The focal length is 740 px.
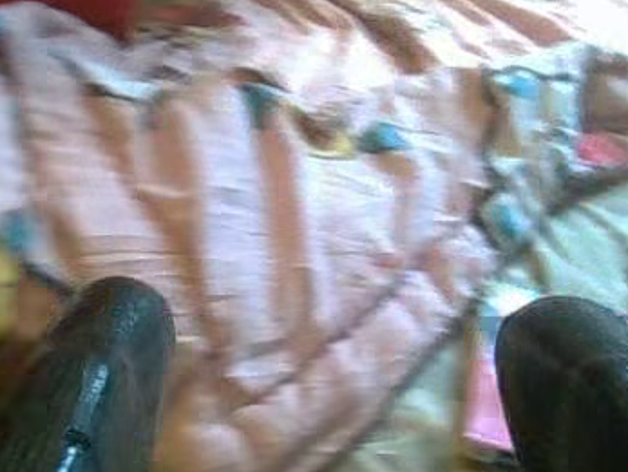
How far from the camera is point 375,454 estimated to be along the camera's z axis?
37.2 centimetres

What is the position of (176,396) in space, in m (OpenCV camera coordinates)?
(-0.067, 0.079, 0.348)

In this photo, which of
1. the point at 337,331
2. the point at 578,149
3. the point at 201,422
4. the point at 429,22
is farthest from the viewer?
the point at 429,22

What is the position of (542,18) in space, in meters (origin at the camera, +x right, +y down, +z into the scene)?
(0.268, -0.255, 0.888)

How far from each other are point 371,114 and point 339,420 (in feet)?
0.951

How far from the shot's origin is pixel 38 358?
0.076 meters

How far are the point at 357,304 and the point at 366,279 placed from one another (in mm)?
21

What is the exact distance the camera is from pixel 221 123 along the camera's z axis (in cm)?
47.5

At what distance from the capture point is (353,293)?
1.374 ft

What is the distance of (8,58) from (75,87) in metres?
0.044

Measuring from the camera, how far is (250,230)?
417mm

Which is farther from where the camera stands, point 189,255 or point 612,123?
point 612,123

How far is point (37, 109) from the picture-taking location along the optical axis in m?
0.436

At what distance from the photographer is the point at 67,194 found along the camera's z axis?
38.8 cm

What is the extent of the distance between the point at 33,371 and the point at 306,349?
31.6 cm

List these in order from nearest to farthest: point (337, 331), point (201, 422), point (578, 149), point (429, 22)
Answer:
1. point (201, 422)
2. point (337, 331)
3. point (578, 149)
4. point (429, 22)

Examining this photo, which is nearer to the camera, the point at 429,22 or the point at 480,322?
the point at 480,322

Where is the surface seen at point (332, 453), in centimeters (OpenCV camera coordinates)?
(0.9, 11.1, 36.4)

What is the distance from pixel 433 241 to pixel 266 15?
445 mm

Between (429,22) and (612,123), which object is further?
(429,22)

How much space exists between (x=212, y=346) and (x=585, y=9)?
843 millimetres

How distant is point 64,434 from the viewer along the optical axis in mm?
62

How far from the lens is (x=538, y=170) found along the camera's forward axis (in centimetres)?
55.1
